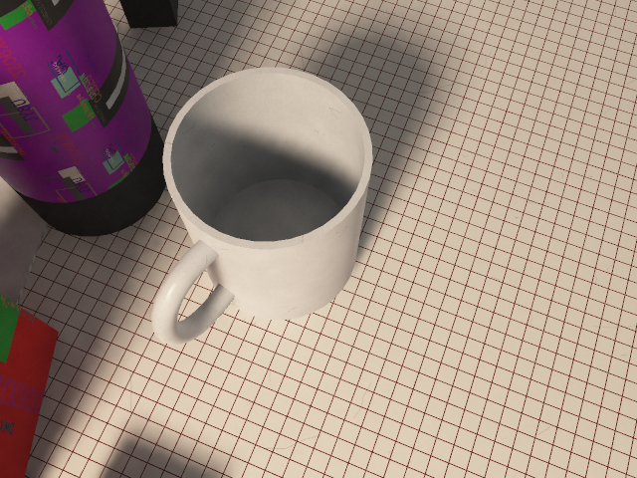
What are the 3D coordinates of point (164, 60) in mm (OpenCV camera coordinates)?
(-91, -106, 367)

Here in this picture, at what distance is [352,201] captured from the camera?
8.93 inches

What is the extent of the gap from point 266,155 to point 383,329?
10.4 centimetres

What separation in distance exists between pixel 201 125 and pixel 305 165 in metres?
0.071

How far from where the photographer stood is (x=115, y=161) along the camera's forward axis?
0.275 meters

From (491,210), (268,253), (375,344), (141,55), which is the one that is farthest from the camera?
(141,55)

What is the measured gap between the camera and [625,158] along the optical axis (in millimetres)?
343

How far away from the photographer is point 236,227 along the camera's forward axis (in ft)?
1.052

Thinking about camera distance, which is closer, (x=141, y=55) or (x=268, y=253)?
(x=268, y=253)

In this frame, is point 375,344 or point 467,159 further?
point 467,159

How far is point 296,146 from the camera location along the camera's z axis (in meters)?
0.299

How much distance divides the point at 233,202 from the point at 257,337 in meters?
0.073

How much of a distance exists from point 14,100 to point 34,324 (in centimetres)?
10.7

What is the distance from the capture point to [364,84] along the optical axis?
0.361 metres

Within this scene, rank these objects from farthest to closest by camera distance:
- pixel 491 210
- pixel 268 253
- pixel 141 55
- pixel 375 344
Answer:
1. pixel 141 55
2. pixel 491 210
3. pixel 375 344
4. pixel 268 253

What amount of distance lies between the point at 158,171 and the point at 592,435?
0.246 meters

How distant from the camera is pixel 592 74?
1.197 ft

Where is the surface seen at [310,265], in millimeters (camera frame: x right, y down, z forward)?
(-3, 10, 244)

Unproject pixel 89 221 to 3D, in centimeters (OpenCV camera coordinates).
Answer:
(-11.3, -0.9, 30.4)

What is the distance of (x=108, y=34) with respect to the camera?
0.779 feet

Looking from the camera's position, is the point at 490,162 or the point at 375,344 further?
the point at 490,162

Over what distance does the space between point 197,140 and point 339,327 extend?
0.372 ft

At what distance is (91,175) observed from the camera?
0.271 meters
